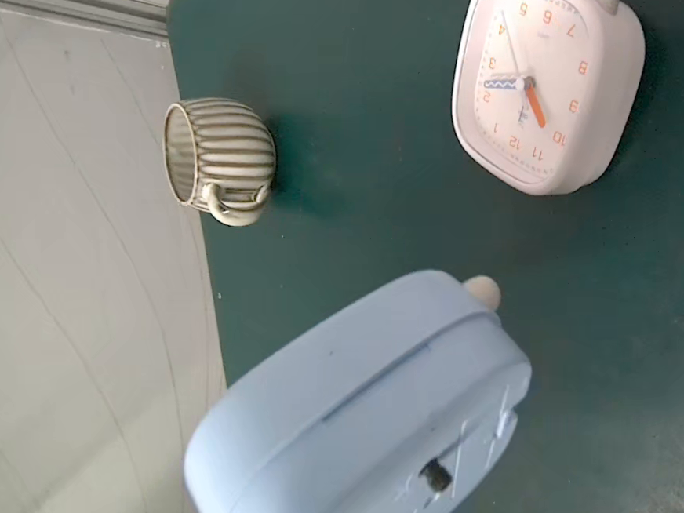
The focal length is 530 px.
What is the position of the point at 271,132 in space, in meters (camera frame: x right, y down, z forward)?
(-0.060, -0.111, 0.559)

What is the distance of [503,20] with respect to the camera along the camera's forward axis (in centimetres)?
26.2

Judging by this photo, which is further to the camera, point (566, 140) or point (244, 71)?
point (244, 71)

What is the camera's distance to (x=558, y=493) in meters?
0.28

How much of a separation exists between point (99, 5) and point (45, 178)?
205 mm

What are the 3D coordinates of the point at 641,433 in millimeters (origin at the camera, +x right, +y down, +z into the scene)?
(153, 85, 239)

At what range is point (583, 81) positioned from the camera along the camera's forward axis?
222 mm

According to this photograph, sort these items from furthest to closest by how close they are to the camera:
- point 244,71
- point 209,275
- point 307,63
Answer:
point 209,275
point 244,71
point 307,63

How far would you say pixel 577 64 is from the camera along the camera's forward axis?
22.3 cm

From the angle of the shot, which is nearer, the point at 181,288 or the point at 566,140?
the point at 566,140

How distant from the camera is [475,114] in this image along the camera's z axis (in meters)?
0.28

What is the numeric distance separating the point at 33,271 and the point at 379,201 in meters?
0.45

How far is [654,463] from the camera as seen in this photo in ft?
0.77

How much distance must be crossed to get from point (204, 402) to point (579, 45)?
64.3cm

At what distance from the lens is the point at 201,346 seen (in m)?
0.75

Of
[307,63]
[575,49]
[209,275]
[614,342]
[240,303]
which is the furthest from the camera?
[209,275]

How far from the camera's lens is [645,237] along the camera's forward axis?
234mm

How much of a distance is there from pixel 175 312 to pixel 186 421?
0.425ft

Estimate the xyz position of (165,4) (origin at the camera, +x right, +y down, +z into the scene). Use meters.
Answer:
(-0.206, -0.294, 0.771)

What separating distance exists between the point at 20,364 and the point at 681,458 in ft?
2.17

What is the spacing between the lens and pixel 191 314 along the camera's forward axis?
2.458 feet

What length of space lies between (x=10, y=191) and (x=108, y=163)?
9.9 centimetres
